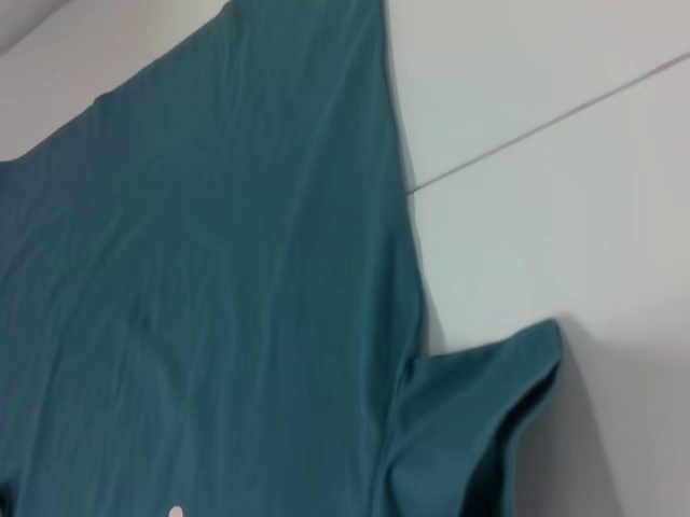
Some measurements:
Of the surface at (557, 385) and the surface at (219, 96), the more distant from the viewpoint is the surface at (219, 96).
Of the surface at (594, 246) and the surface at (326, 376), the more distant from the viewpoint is the surface at (326, 376).
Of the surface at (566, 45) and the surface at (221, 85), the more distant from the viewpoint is the surface at (221, 85).
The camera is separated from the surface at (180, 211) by 54.3 cm.
